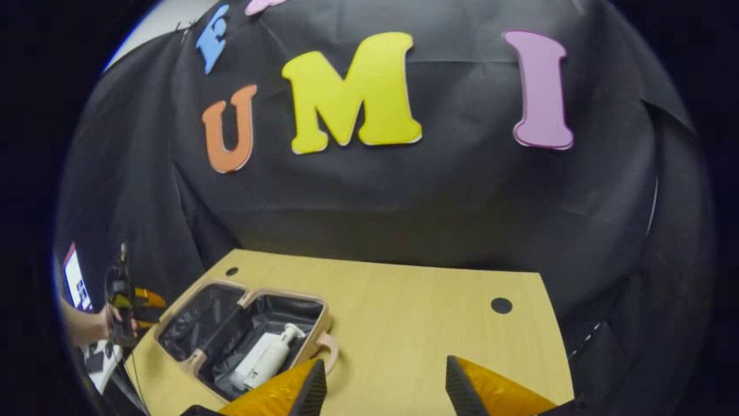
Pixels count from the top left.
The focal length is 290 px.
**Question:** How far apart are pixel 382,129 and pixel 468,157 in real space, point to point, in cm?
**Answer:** Looks like 21.3 cm.

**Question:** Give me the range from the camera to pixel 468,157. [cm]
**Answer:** It's roughly 63.8 cm from the lens.

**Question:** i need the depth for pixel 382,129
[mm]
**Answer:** It's roughly 668 mm from the lens.

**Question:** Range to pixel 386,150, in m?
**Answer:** I'd estimate 0.683 m.

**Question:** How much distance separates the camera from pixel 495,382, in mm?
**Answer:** Pixel 495,382 sits about 92 mm away.

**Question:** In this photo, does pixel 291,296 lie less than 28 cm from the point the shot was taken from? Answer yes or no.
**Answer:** no

